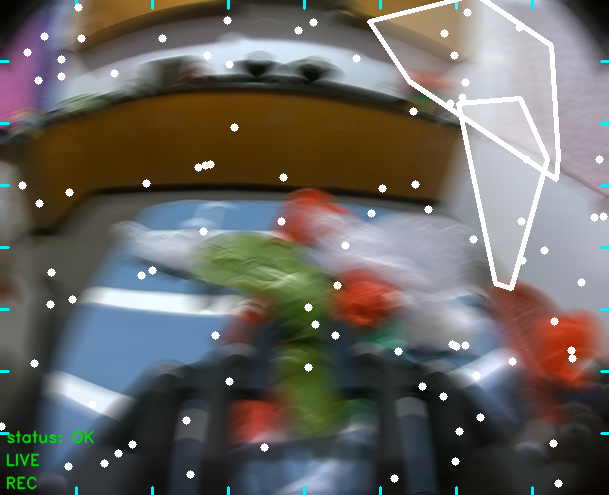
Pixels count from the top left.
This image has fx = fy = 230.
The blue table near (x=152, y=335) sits 0.189 m from the camera.
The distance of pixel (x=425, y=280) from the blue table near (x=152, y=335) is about 0.261 m.
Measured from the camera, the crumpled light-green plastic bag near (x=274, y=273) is 0.118 m away.
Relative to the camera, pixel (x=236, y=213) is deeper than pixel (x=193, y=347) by 0.204 m.
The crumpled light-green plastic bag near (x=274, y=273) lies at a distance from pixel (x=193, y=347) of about 0.140 m.
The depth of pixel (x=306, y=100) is 1.258 m.
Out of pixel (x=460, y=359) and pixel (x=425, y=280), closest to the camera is pixel (x=425, y=280).
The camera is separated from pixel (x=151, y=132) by 1.199 m.
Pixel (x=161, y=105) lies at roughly 1.104 m from the camera.
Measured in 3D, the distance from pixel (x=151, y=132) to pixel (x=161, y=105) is 0.206 m.
